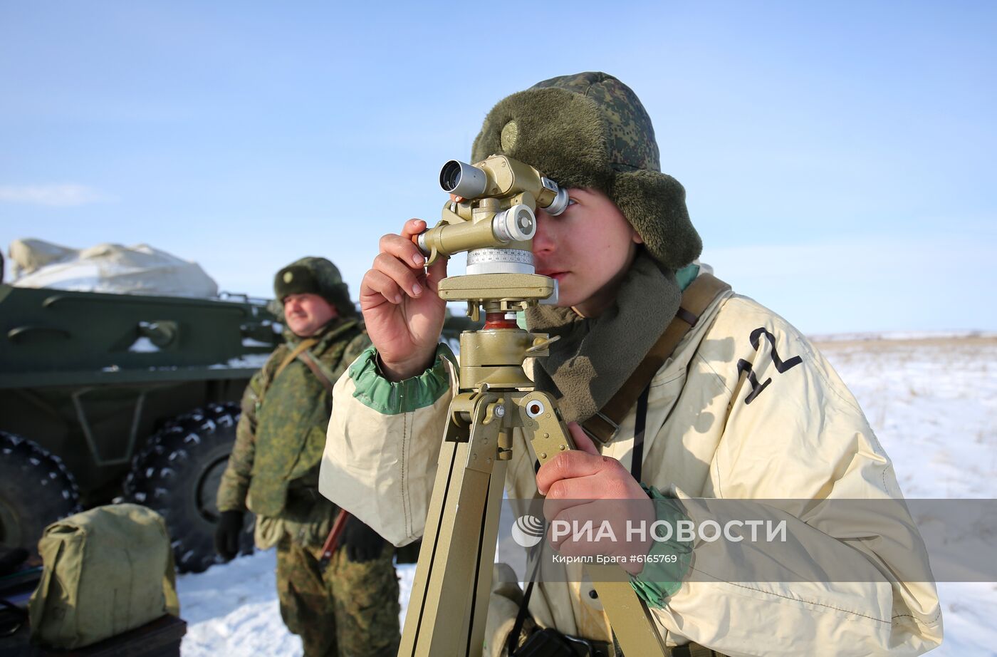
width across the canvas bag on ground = 1.1 feet
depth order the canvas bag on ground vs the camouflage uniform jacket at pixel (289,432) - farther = the camouflage uniform jacket
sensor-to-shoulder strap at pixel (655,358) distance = 3.9 feet
